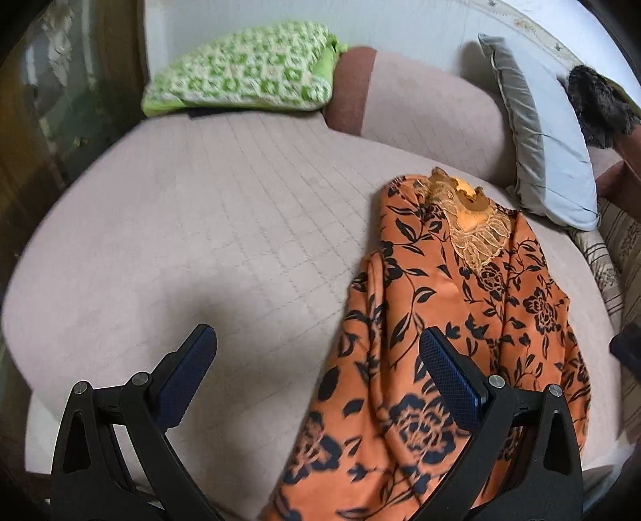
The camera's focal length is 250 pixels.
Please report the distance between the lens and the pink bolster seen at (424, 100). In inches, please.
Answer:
17.6
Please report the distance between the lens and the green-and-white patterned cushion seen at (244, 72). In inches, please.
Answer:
16.3
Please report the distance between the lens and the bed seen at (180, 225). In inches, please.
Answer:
11.5
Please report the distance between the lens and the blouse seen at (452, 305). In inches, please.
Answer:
8.3
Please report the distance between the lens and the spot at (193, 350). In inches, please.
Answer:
3.3
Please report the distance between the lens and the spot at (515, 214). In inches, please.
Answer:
14.5
